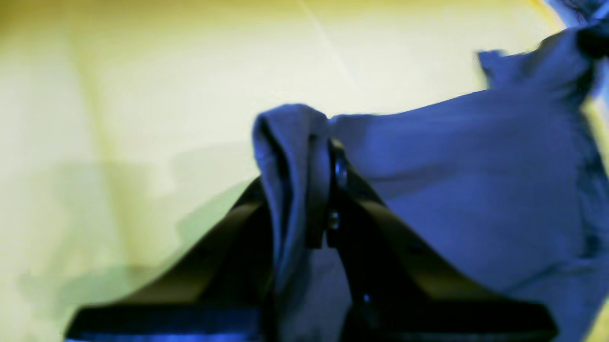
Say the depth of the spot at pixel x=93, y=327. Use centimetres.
The spot at pixel x=93, y=327 sits 4.0 cm from the camera.
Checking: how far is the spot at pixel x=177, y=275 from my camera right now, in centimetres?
Measured from the camera, the spot at pixel x=177, y=275 is 5.8 cm away.
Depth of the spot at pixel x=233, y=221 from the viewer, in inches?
Relative to the camera, the spot at pixel x=233, y=221 sits at a depth of 3.1 in.
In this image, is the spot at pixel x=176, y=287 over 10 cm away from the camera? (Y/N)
N
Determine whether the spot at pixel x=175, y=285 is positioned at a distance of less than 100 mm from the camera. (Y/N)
Y
